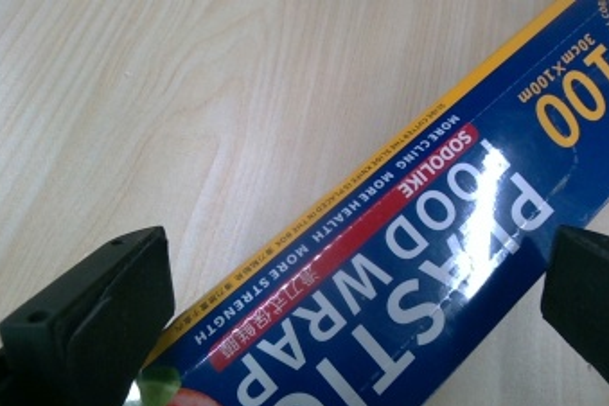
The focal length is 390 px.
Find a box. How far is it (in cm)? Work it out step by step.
Pixel: (327, 336)
Endpoints: (364, 164), (497, 322)
Size in pixels = sqrt((497 - 364)**2 + (322 - 164)**2) = 207 px
True size ~ 4.5 cm
Depth = focal length * true size / size in pixels = 390 * 4.5 / 207 = 8.5 cm
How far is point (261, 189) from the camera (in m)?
0.15
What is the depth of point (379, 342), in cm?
7.9
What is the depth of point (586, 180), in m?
0.09
